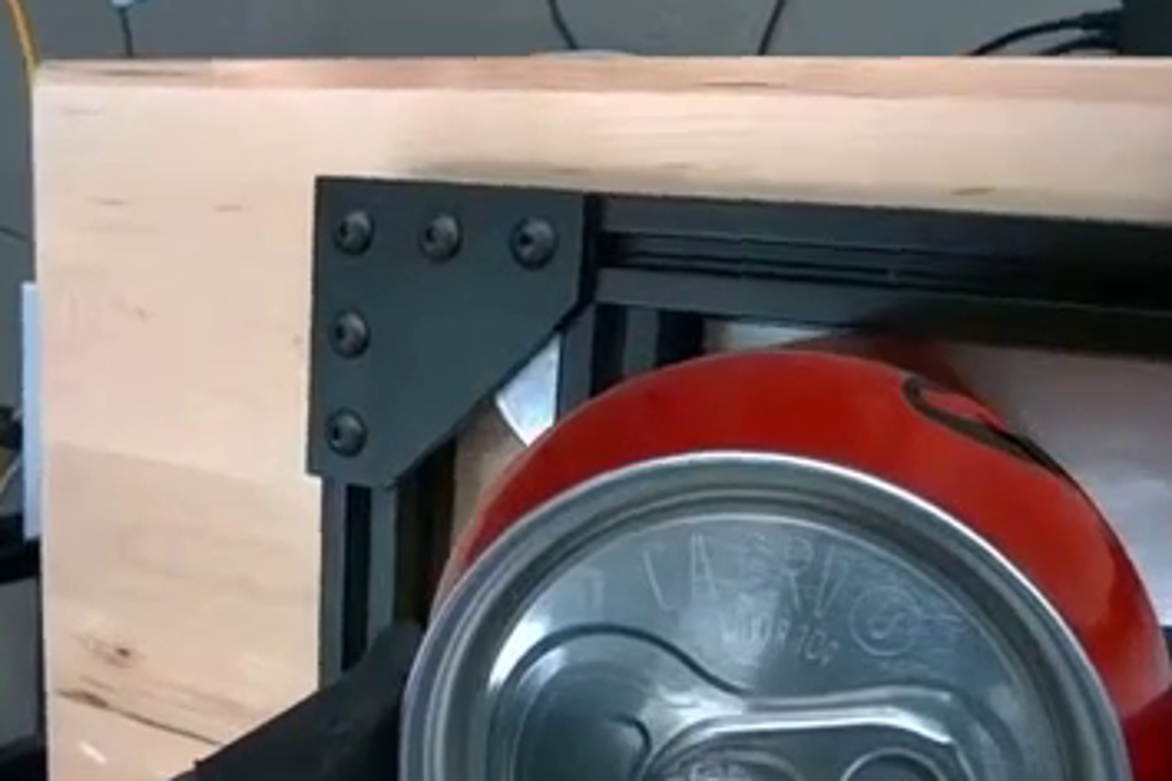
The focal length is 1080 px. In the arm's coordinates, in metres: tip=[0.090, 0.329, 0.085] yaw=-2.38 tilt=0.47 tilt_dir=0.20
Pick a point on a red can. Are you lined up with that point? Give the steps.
Red can: pixel (789, 762)
Where the gripper would land: (795, 689)
Offset right in the picture ~ 0.008 m
Offset up in the picture ~ 0.002 m
Picture right, in the arm's axes = (cos(yaw), sin(yaw)) = (cos(-2.38), sin(-2.38)) = (-0.724, -0.690)
Picture up, in the arm's axes = (-sin(yaw), cos(yaw)) = (0.690, -0.724)
Move = offset right * picture right + offset up * picture up = 0.008 * (-0.724, -0.690) + 0.002 * (0.690, -0.724) = (-0.004, -0.007) m
New position = tip + move = (0.090, 0.329) + (-0.004, -0.007) = (0.086, 0.322) m
Distance to move = sqrt((-0.004)**2 + (-0.007)**2) = 0.008 m
Lined up (within 0.02 m)? 0.008 < 0.02, so yes
